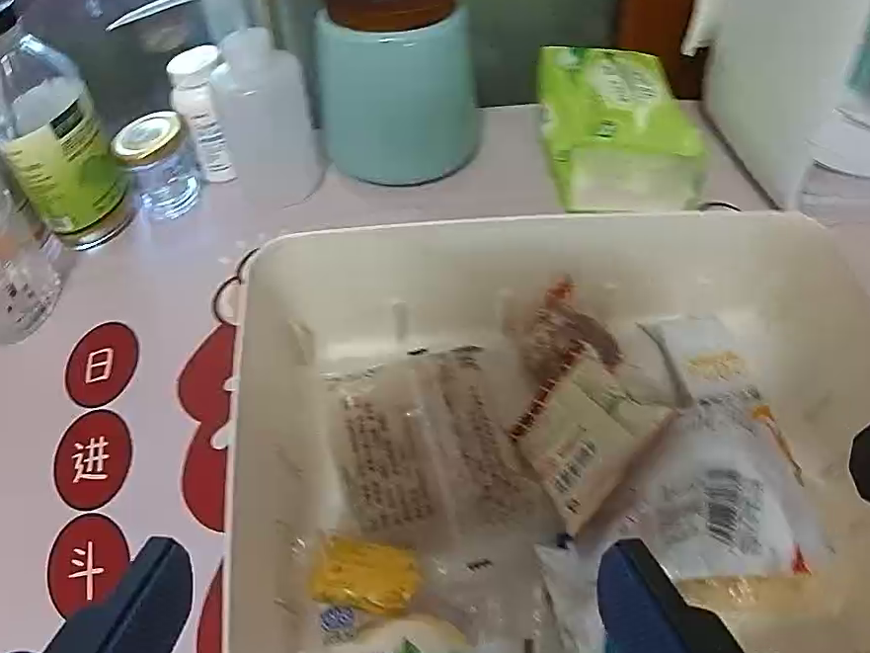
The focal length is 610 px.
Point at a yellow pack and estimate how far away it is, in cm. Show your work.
Pixel: (366, 572)
Endpoints: (314, 564), (418, 588)
Size in the image = sqrt((418 - 314)^2 + (588 - 564)^2) = 107 px
Real size ≈ 4.4 cm
Depth = focal length * real size / size in the image = 610 * 4.4 / 107 = 25.1 cm
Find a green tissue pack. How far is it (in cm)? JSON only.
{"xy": [618, 127], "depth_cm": 33.9}
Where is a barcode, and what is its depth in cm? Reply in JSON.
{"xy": [728, 508], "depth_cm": 20.4}
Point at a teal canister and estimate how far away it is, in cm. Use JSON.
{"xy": [396, 82], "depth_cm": 34.0}
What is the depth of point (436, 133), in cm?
38.1
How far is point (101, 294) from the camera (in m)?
0.389
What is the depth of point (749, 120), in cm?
36.5
